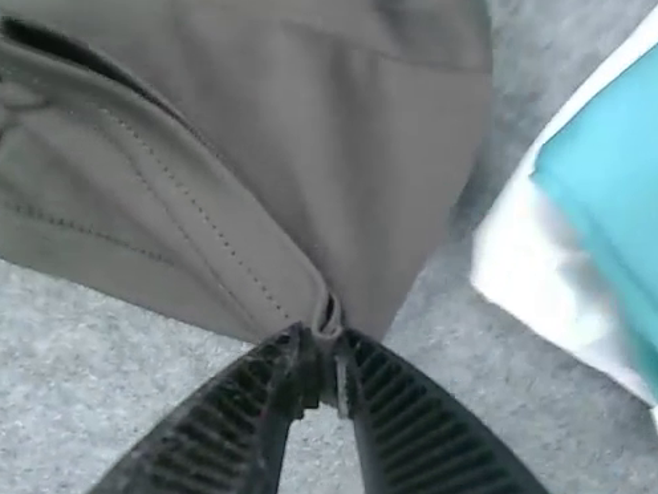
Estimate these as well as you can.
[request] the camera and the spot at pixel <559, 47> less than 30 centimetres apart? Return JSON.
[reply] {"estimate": true}
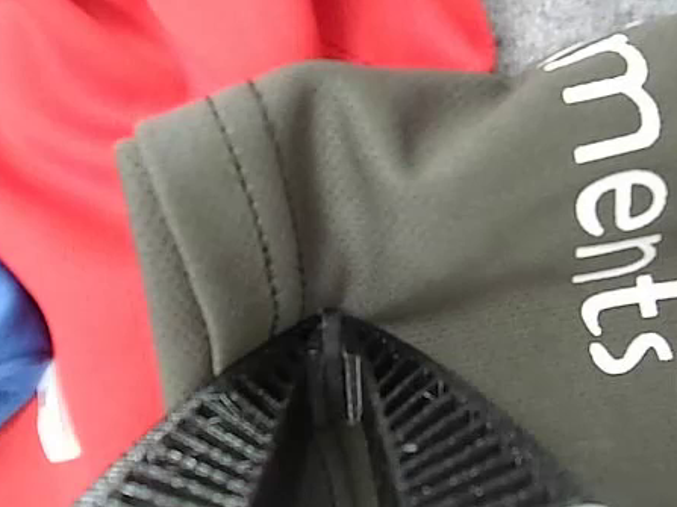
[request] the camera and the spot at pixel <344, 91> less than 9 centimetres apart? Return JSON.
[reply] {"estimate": false}
